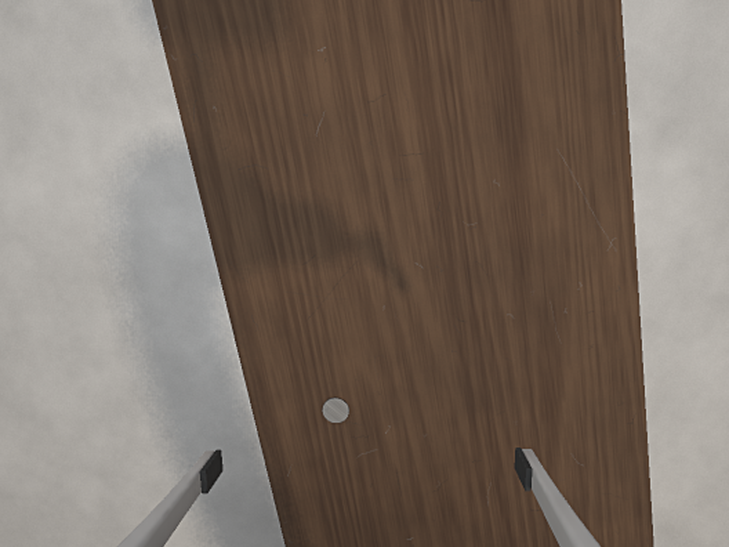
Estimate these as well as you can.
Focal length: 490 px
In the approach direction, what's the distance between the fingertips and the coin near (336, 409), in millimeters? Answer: 170 mm forward.
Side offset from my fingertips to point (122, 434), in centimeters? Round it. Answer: I'd say 20 cm to the left.
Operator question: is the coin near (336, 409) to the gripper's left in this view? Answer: yep
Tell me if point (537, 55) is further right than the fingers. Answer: yep
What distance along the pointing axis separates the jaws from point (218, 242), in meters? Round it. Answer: Something like 0.17 m.
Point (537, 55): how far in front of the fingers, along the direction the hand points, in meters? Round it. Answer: Roughly 0.17 m.
